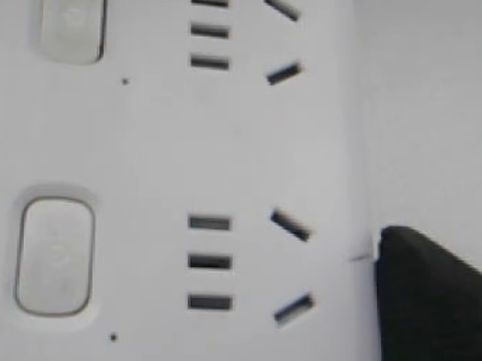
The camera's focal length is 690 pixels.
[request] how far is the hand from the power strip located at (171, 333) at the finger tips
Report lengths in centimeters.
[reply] 1.2
